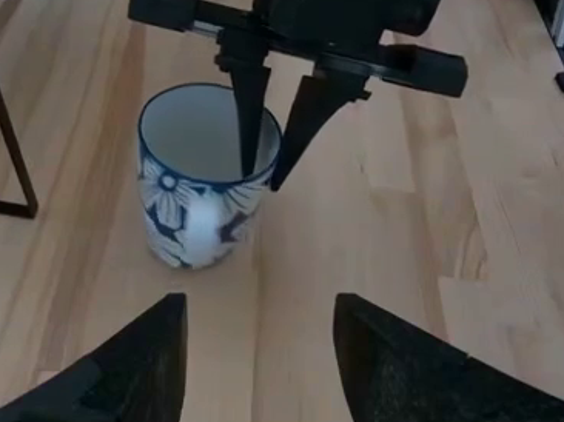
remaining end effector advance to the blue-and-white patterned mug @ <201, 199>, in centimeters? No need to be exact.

Close to 17 centimeters.

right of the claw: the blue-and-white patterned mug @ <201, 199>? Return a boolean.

False

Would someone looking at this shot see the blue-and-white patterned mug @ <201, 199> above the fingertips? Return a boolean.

True.

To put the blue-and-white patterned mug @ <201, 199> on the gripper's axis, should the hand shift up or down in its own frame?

Go down.

